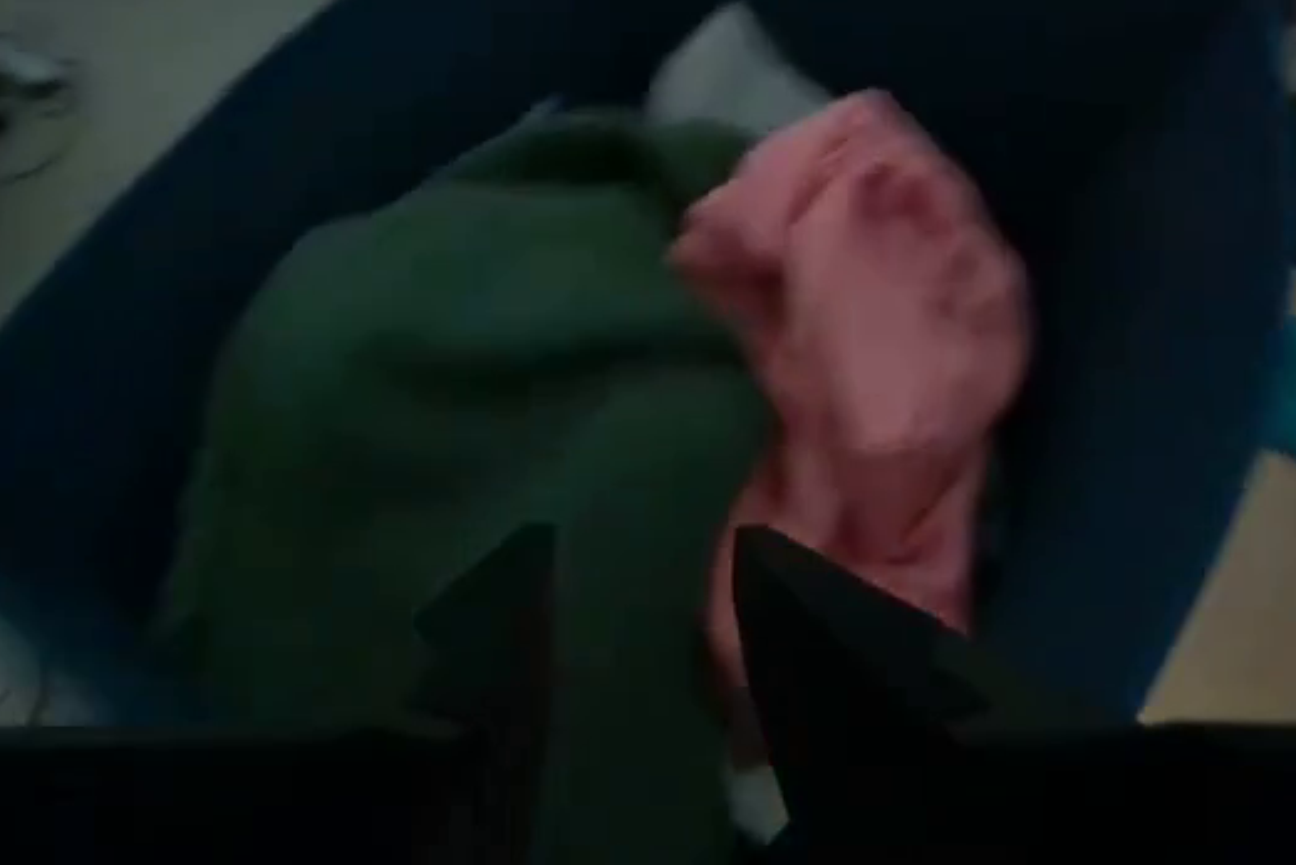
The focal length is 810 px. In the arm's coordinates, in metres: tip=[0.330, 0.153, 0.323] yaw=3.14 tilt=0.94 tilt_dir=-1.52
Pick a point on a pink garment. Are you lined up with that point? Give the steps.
Pink garment: at (848, 259)
Going straight down, the gripper lands at: (649, 766)
Error right in the picture ≈ 0.073 m
Error up in the picture ≈ 0.146 m
Picture right, in the arm's axes = (cos(yaw), sin(yaw)) = (cos(3.14), sin(3.14)) = (-1.000, 0.002)
Picture up, in the arm's axes = (-sin(yaw), cos(yaw)) = (-0.002, -1.000)
Move = error right · picture right + error up · picture up = 0.073 · (-1.000, 0.002) + 0.146 · (-0.002, -1.000) = (-0.073, -0.146) m
Target = tip + move = (0.330, 0.153) + (-0.073, -0.146) = (0.257, 0.007) m
Length of the move = √((-0.073)² + (-0.146)²) = 0.163 m
Lined up (within 0.02 m)? 0.163 ≥ 0.02, so no
